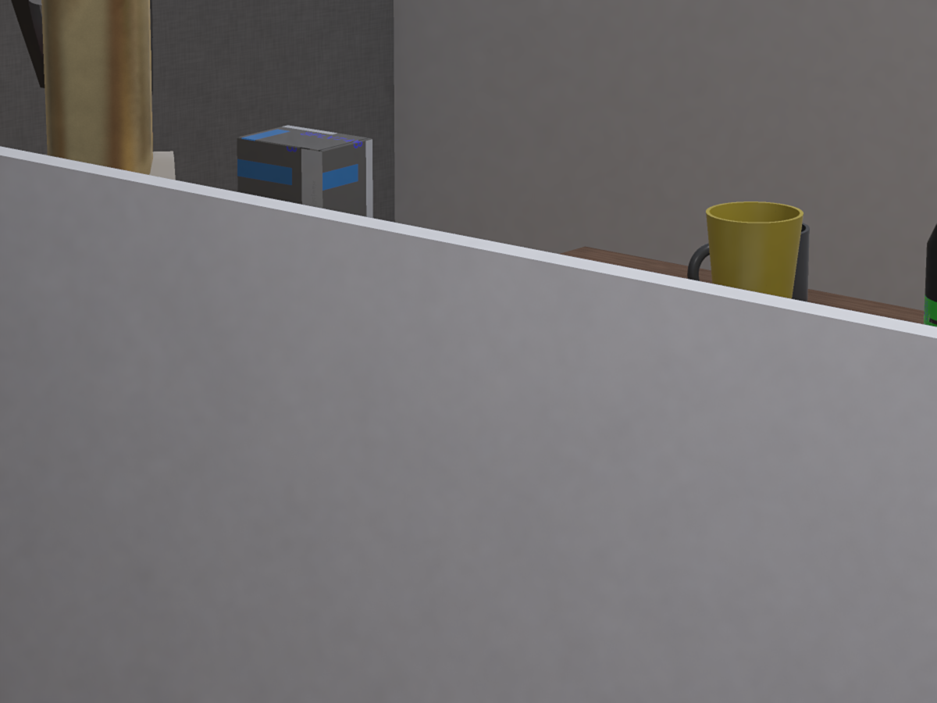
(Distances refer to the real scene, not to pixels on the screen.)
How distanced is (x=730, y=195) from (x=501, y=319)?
4208mm

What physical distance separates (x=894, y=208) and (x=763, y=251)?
3.21m

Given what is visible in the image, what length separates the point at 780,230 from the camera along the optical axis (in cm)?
268.7

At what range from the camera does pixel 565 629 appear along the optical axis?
1.96 meters

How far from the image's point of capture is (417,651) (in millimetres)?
2049

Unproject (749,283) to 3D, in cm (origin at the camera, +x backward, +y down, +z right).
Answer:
(-269.9, -5.6, 23.3)

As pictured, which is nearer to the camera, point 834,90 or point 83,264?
point 83,264

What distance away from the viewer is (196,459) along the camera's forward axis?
84.44 inches

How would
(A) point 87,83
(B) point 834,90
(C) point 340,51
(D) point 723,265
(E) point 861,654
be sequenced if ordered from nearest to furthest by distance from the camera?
(E) point 861,654 < (A) point 87,83 < (D) point 723,265 < (B) point 834,90 < (C) point 340,51

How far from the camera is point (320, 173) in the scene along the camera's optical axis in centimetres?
263.5

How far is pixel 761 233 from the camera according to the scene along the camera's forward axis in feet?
8.80

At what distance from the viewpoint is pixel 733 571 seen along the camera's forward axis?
1.87m

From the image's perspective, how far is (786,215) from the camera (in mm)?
2742

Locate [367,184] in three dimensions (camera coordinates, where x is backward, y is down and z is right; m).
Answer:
(-2.683, -0.137, -0.083)

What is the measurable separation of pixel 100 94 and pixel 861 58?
363.5cm

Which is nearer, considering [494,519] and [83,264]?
[494,519]

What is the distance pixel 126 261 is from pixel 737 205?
757mm

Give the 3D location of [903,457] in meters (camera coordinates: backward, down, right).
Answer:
(-1.778, 0.058, 0.237)

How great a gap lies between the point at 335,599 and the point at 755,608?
0.33 meters

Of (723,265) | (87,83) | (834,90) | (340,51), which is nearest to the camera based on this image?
(87,83)

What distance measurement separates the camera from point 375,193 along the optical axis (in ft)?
22.09

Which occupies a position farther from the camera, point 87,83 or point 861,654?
point 87,83

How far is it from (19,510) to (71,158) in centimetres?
27.5
